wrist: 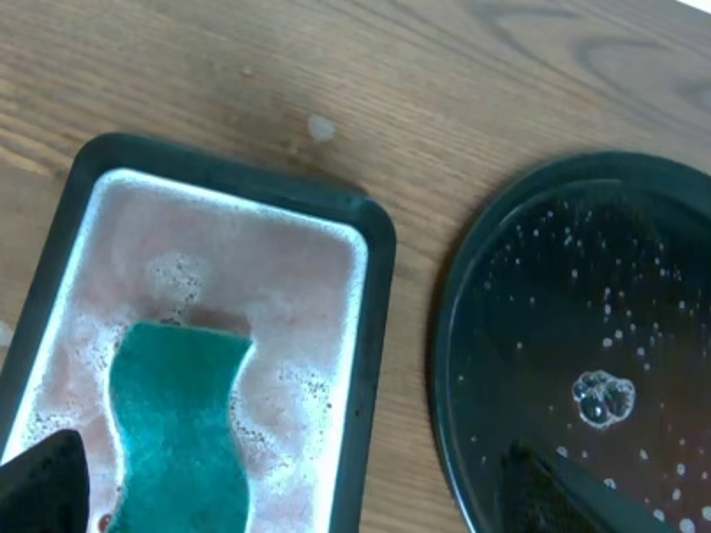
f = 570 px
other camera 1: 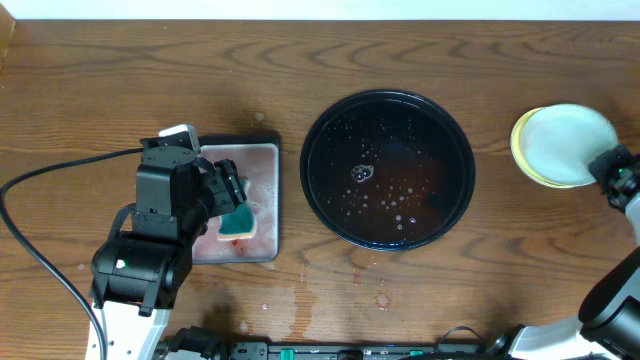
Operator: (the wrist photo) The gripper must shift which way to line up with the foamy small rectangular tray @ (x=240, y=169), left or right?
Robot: Left.
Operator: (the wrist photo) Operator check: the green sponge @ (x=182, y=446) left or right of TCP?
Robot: Left.
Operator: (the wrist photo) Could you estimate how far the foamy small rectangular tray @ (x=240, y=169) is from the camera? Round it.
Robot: 34 cm.
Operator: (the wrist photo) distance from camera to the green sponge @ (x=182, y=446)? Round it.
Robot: 29 cm.
